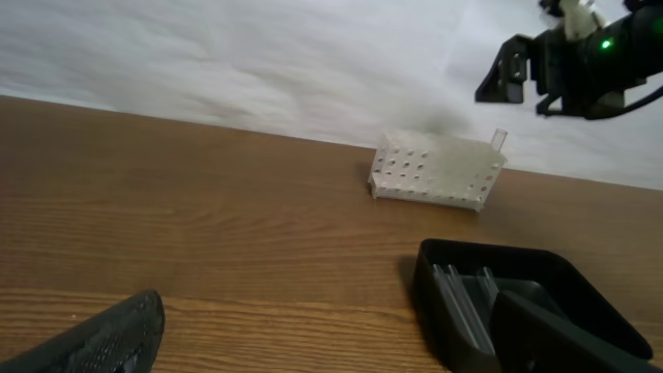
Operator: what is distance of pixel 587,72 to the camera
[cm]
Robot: About 29.7 centimeters from the camera.
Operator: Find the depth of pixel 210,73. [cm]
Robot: I'd say 56.6 centimeters.
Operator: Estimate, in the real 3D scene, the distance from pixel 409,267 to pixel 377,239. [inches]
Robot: Estimated: 2.1 inches.
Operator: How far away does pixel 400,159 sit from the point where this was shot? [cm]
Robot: Maybe 47.1 centimeters.
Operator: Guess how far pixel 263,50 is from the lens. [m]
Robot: It's 0.554 meters away.
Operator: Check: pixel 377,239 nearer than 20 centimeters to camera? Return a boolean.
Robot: False
